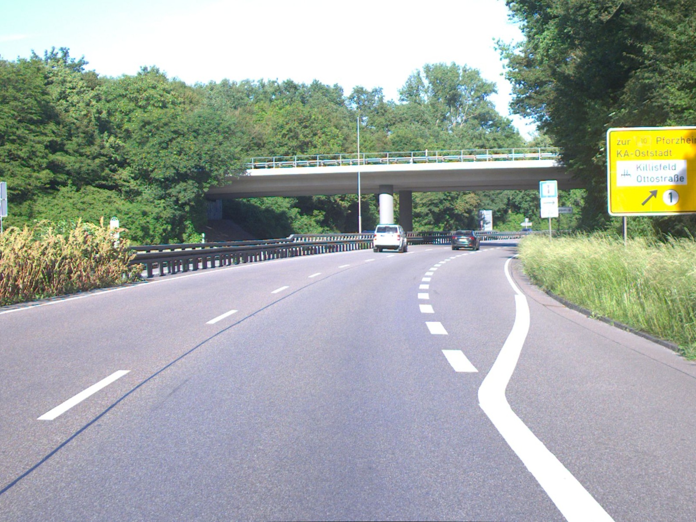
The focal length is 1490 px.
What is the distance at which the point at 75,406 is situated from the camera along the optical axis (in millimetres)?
11515

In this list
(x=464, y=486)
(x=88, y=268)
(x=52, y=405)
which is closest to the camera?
(x=464, y=486)

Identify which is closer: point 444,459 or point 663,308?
point 444,459

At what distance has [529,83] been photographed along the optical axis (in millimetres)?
79549

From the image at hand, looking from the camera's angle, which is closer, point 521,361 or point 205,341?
point 521,361

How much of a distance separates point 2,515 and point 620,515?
3170mm

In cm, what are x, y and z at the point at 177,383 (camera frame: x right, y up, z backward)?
(-153, -108, -1334)

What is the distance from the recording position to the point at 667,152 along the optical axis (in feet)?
119

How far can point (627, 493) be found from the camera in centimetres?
827

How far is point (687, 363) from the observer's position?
16.4 metres

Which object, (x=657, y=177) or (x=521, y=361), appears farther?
(x=657, y=177)

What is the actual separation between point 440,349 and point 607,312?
340 inches

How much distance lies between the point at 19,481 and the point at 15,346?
787cm

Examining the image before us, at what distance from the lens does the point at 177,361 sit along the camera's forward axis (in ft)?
49.8

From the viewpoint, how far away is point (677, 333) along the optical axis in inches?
813

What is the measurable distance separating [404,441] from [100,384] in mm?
3821

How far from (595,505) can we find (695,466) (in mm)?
1665

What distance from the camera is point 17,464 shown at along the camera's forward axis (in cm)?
893

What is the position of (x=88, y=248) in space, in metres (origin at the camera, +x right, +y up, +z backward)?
(-5.61, 0.27, -32.33)

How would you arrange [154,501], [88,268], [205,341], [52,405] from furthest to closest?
[88,268] > [205,341] > [52,405] > [154,501]

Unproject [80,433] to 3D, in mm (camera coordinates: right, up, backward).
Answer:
(-1818, -1165, -10164)

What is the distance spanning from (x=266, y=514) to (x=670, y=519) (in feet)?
6.83

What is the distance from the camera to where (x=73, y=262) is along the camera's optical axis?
3270 centimetres
